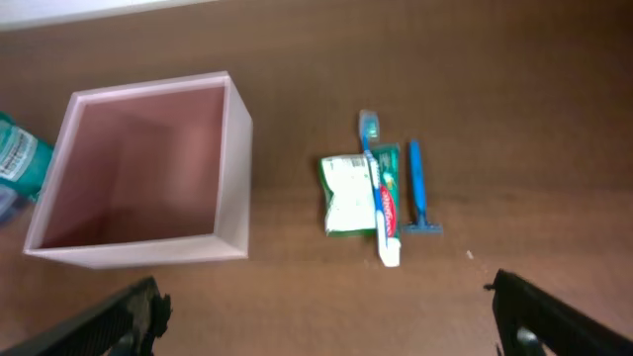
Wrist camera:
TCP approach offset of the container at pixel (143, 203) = 288 mm
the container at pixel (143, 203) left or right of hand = left
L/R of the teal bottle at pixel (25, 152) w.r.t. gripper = left
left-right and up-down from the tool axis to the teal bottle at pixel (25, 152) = left: 341 mm; down: 58 mm
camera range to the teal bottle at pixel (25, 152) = 374 mm
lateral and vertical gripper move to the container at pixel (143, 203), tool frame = left: 221 mm; down: 131 mm
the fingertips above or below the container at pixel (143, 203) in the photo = below
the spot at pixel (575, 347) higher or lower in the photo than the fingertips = lower
